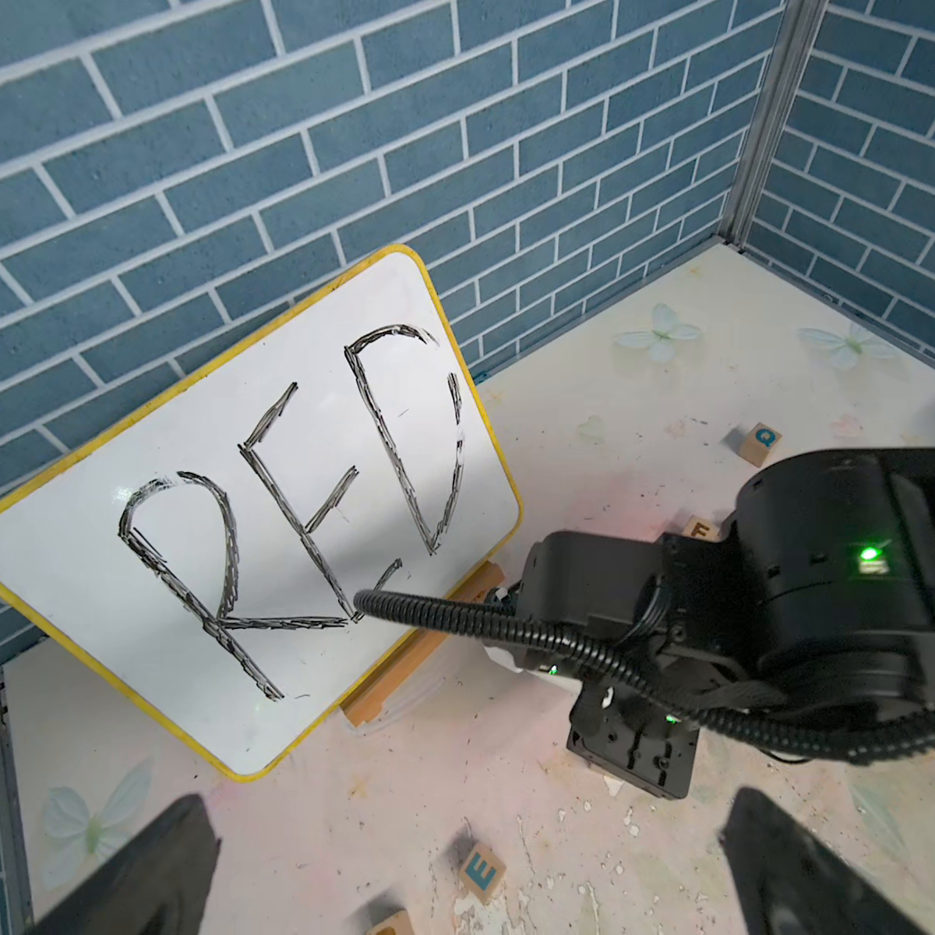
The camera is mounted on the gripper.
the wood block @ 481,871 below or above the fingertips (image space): below
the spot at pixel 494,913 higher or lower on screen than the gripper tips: lower
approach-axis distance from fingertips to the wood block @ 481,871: 19.4 cm
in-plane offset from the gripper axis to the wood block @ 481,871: 1.2 cm right / 36.1 cm down
